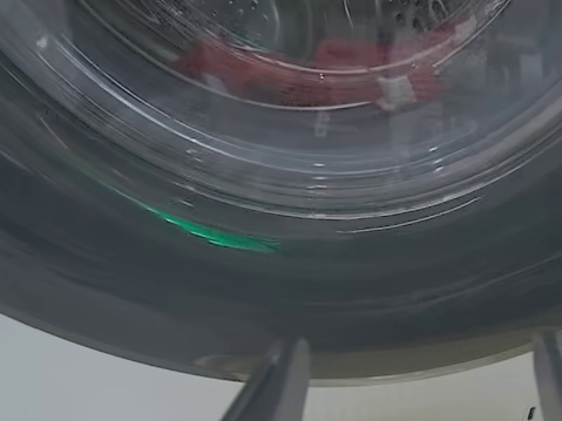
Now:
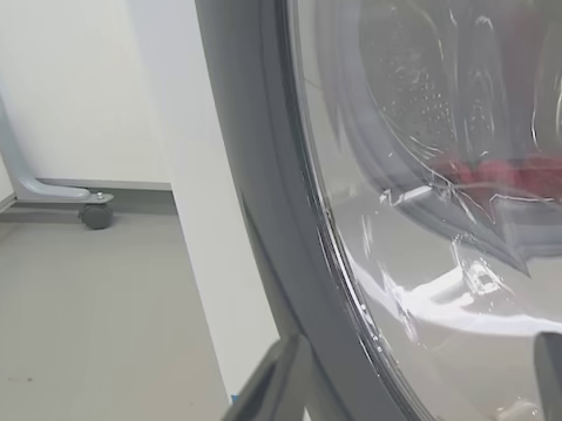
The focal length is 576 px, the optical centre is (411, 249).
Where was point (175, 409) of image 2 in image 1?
out of view
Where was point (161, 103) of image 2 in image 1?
out of view
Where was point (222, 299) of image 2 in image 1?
out of view
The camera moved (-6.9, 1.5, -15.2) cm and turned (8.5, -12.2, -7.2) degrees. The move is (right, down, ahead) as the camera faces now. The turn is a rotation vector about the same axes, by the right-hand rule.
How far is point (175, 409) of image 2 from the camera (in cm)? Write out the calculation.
Match in image 1: out of view, so can't triangulate
Depth ~ 70.5 cm
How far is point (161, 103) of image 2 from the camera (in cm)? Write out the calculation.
Match in image 1: out of view, so can't triangulate
Depth ~ 39.5 cm
